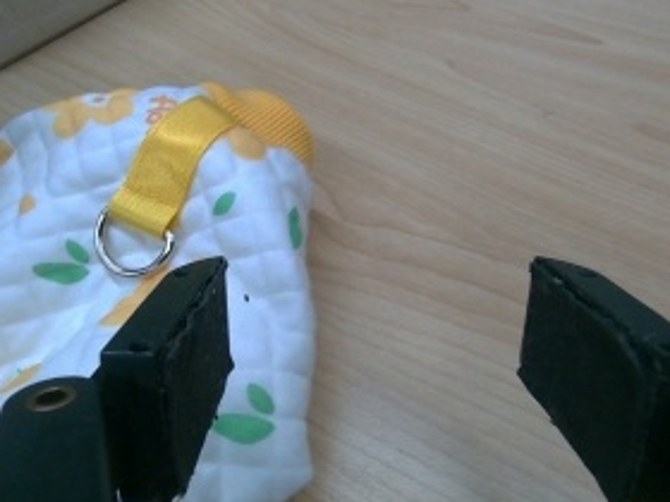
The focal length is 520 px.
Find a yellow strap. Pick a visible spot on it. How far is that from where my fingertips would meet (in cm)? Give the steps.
Where the fingertips would meet: pixel (372, 300), depth ≈ 11.2 cm
Yellow strap: pixel (147, 201), depth ≈ 14.5 cm
Forward = object depth − fingertip depth = 14.5 − 11.2 = 3.3 cm
Right of the fingertips ≈ -6.0 cm
Down from the fingertips ≈ -2.5 cm
Distance = √(forward² + right² + down²) = √(3.3² + (-6.0)² + (-2.5)²) = 7.3 cm
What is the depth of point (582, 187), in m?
0.194
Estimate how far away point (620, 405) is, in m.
0.071
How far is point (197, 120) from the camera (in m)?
0.149
